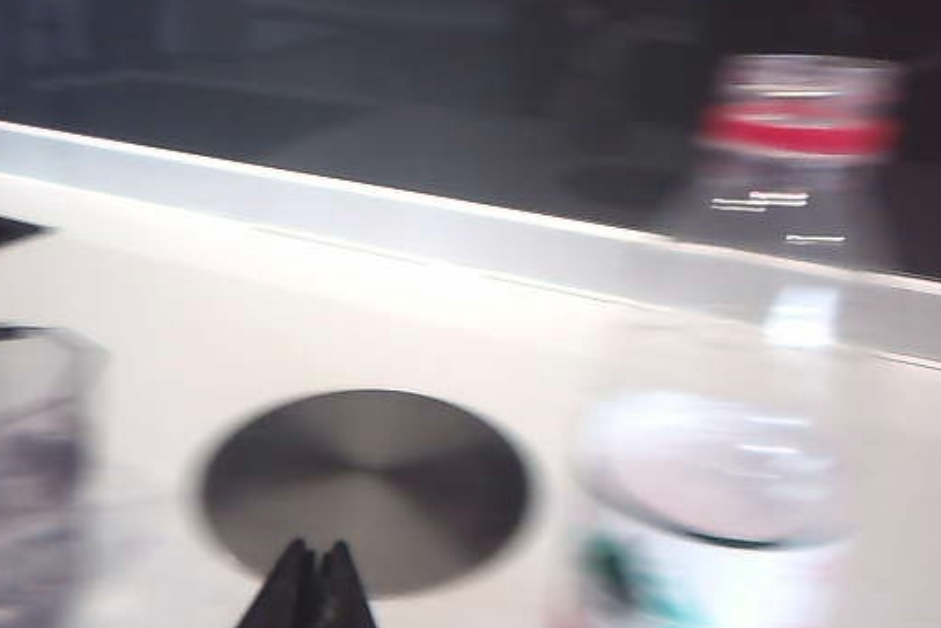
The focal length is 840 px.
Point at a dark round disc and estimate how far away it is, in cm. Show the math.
Location: (404, 476)
Opposite edges: (213, 462), (521, 516)
Size in pixels = sqrt((521 - 213)**2 + (516 - 462)**2) = 313 px
True size ~ 15.3 cm
Distance = focal length * true size / size in pixels = 840 * 15.3 / 313 = 41.1 cm
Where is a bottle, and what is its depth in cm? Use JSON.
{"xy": [711, 529], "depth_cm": 18.2}
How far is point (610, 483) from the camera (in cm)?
19.5
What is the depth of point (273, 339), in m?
0.559
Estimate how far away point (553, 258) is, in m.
0.667
